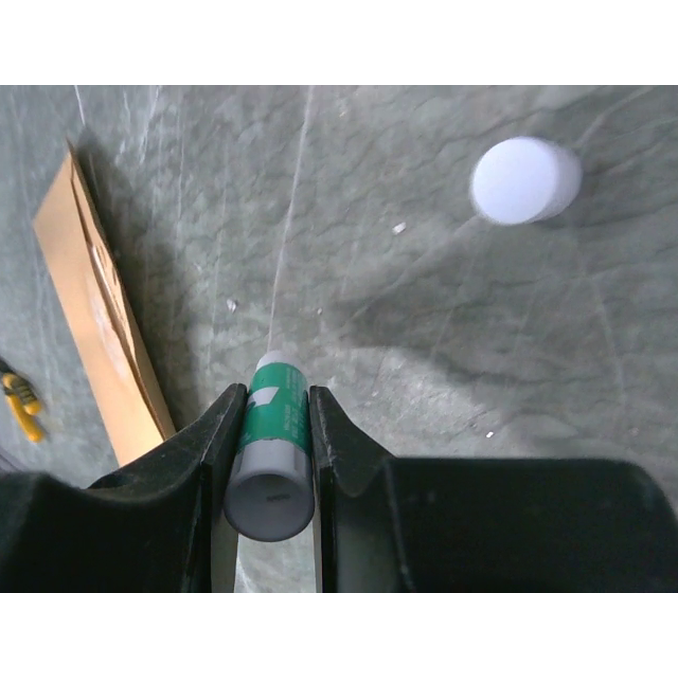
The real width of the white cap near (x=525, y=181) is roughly two centimetres.
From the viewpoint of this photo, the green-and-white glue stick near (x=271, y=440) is eleven centimetres away.
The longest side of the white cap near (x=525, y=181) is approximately three centimetres.
